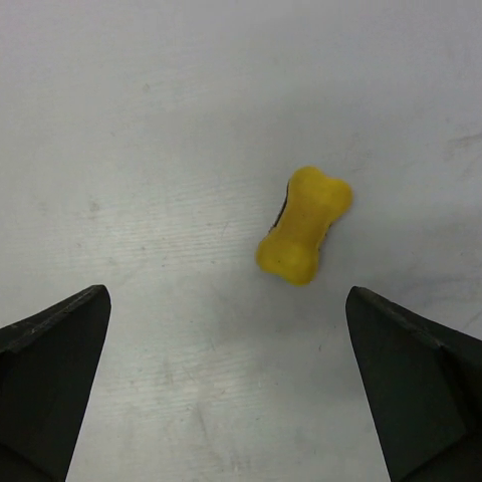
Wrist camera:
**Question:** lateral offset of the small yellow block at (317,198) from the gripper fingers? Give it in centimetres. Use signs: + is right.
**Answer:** 5.8

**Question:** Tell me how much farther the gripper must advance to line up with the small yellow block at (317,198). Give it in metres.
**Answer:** 0.095

